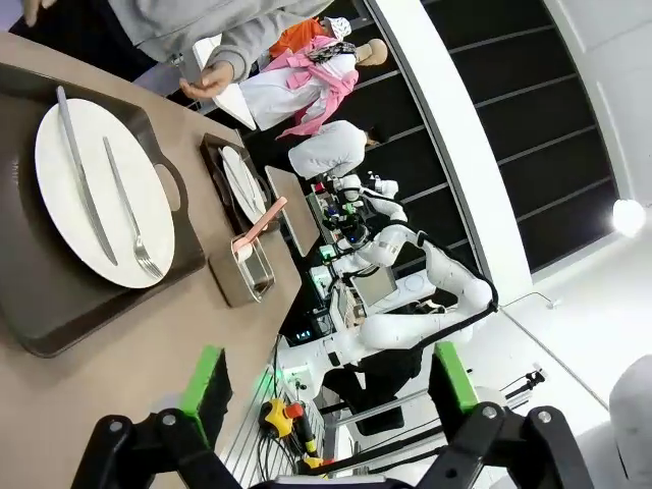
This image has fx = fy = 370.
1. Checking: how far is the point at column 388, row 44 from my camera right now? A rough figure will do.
447 centimetres
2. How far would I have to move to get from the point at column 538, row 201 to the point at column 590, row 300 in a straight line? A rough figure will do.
153 centimetres
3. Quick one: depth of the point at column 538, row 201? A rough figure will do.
438 centimetres
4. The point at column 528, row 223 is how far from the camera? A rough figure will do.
446 centimetres
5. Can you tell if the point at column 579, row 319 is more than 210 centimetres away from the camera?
Yes
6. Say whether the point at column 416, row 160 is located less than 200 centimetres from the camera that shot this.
No
